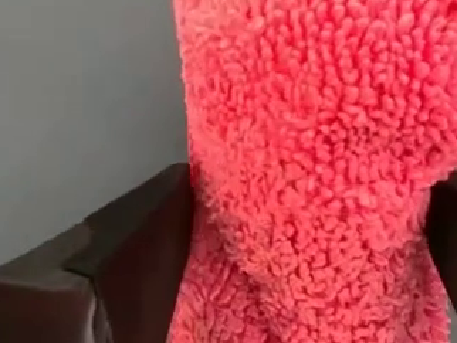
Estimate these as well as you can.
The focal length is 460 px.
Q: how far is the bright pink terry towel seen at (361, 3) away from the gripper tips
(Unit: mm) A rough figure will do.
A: The bright pink terry towel is located 49 mm from the end effector's fingertips.
